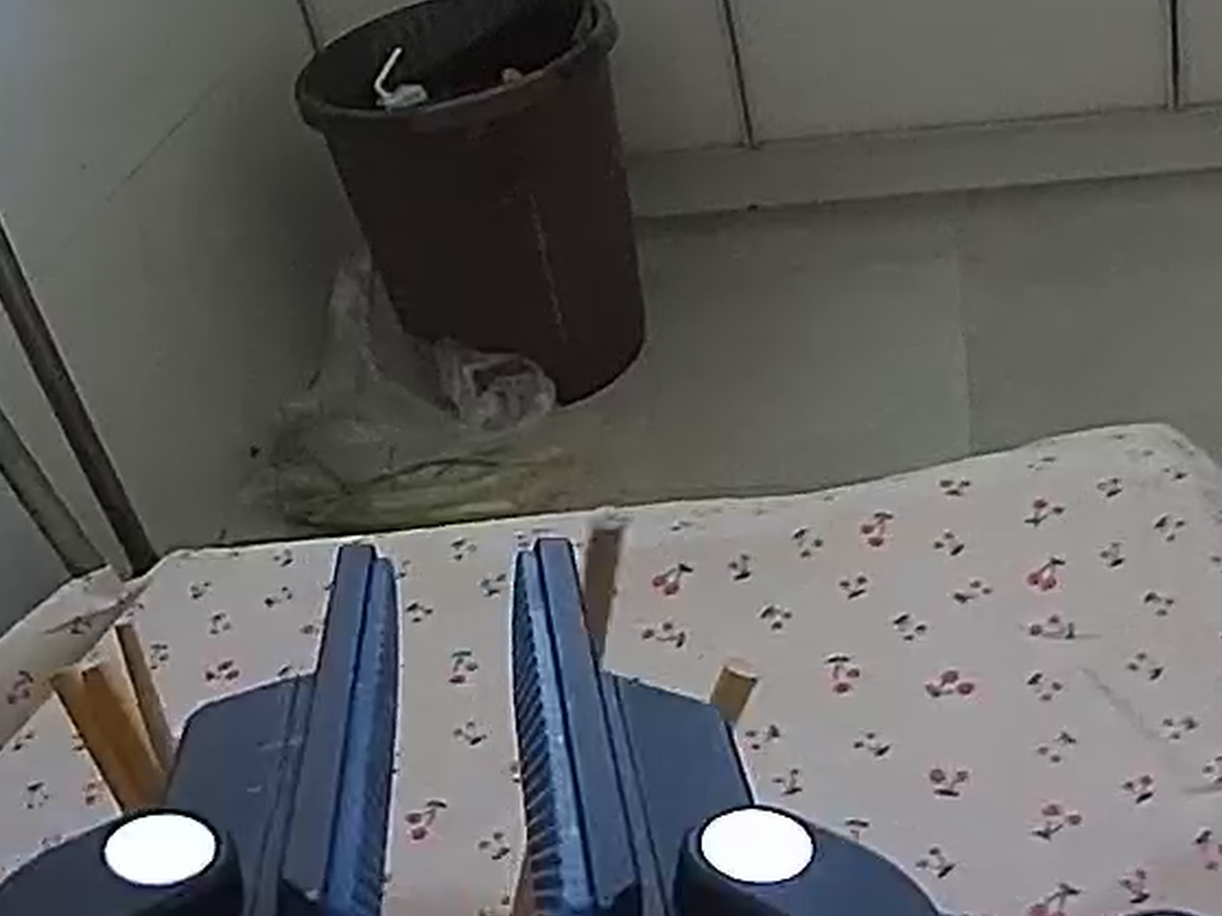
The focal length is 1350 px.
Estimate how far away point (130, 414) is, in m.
0.966
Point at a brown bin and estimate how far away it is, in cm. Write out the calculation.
Location: (492, 202)
Edge pixels: (353, 211), (627, 184)
Size in the image = √((627 - 353)² + (211 - 184)²) = 275 px
True size ≈ 21.8 cm
Depth = focal length · true size / size in the image = 1350 · 21.8 / 275 = 107.0 cm
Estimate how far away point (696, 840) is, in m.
0.077
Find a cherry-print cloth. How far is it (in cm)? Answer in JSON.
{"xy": [1063, 674], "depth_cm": 43.4}
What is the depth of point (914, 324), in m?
1.084
